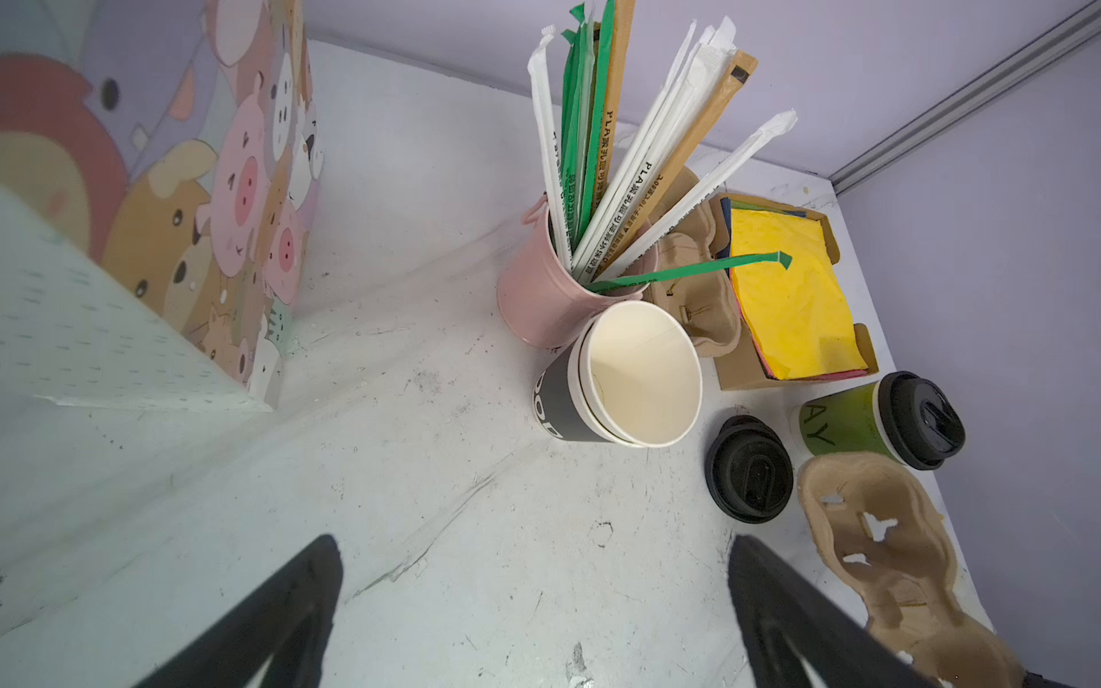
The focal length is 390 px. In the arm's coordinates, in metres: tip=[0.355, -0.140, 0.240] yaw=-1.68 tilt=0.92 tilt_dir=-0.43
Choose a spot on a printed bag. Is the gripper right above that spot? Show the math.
Printed bag: pixel (238, 196)
Spot straight below the gripper: (427, 524)
Error right in the picture ≈ -0.108 m
Error up in the picture ≈ 0.121 m
Picture right, in the arm's axes = (cos(yaw), sin(yaw)) = (cos(-1.68), sin(-1.68)) = (-0.109, -0.994)
Picture up, in the arm's axes = (-sin(yaw), cos(yaw)) = (0.994, -0.109)
Move = error right × picture right + error up × picture up = -0.108 × (-0.109, -0.994) + 0.121 × (0.994, -0.109) = (0.132, 0.094) m
Goal = tip + move = (0.355, -0.140) + (0.132, 0.094) = (0.487, -0.046) m
Length of the move = √(0.132² + 0.094²) = 0.162 m
Lined up (within 0.02 m)? 0.162 ≥ 0.02, so no
